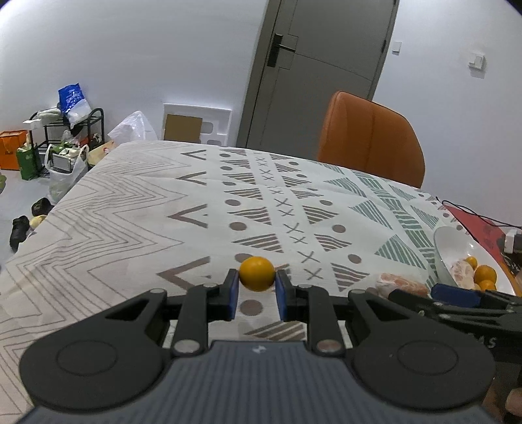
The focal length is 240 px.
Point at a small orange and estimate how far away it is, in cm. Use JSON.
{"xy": [257, 273], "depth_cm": 14.3}
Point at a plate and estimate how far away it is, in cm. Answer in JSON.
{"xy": [448, 248], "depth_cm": 28.7}
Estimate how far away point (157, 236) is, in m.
0.215
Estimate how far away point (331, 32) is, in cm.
119.7
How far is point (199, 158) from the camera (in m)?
0.371
